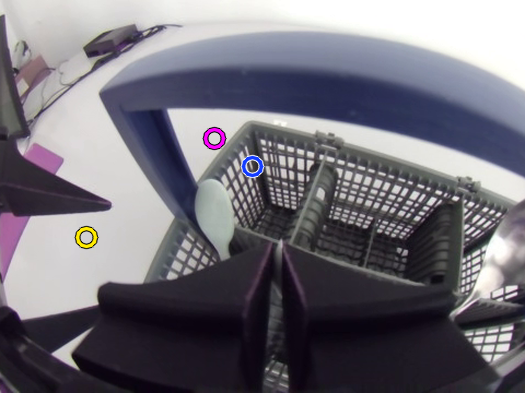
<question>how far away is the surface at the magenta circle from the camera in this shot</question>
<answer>about 33.2 centimeters</answer>
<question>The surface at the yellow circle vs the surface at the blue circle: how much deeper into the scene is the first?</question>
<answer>about 8.4 centimeters</answer>
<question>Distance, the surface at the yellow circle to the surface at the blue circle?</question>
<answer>about 26.1 centimeters</answer>
